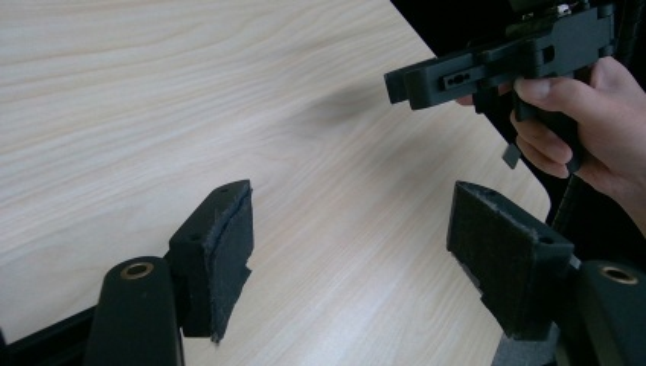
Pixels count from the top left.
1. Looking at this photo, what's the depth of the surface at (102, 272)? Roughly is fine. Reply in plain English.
Roughly 0.17 m from the viewpoint.
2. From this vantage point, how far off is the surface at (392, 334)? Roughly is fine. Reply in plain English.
Its depth is about 0.24 m.
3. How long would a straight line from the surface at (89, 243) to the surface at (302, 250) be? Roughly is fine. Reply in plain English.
Estimated: 0.13 m.
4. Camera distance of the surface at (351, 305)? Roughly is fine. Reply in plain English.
Looks like 0.23 m.
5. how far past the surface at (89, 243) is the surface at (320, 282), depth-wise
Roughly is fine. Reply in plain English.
0.05 m farther.
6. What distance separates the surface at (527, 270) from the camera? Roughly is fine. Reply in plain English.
0.07 m.
